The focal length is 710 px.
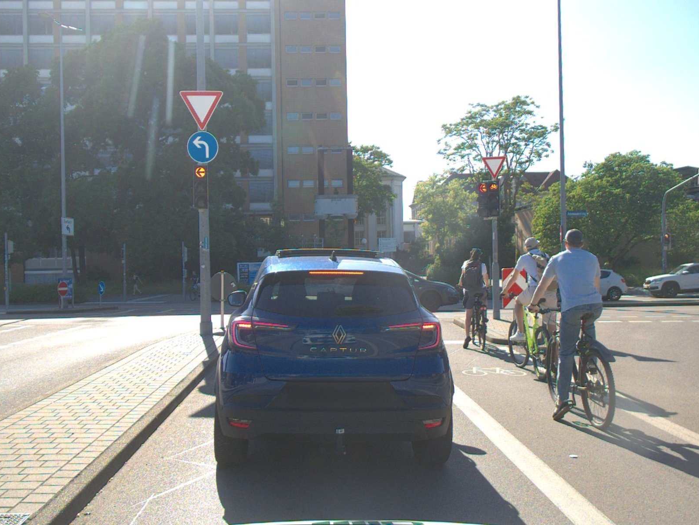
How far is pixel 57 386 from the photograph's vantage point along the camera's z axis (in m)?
8.61

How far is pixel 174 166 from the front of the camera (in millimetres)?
50405

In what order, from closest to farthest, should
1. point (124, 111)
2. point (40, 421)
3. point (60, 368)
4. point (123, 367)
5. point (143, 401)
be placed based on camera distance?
point (40, 421)
point (143, 401)
point (123, 367)
point (60, 368)
point (124, 111)

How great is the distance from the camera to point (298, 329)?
4.89 m

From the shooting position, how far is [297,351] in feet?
15.9

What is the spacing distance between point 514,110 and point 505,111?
7.12 ft

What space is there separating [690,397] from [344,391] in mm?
5191

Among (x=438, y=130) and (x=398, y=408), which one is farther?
(x=438, y=130)

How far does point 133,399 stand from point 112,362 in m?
3.82

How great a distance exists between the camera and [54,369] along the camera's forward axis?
10.2m

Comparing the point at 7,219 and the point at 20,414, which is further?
the point at 7,219

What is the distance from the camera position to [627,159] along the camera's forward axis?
4501 cm

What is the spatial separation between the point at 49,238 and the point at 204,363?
48139 mm

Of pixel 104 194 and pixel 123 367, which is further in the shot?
pixel 104 194

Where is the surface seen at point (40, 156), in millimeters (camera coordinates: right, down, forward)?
(-22050, -7178, 49756)

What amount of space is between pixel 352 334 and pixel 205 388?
14.1 feet

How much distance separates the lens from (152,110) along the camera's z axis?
186 feet

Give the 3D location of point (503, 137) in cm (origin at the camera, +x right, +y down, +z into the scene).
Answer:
(1437, -1114, 6649)

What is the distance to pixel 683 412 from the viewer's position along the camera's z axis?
24.3ft

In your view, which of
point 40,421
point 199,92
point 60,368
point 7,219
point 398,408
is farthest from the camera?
point 7,219

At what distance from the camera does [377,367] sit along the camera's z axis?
491 centimetres

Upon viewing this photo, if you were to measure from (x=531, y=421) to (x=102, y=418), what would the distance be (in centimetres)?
407

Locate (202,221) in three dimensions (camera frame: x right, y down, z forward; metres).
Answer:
(-10.86, -2.91, 51.91)
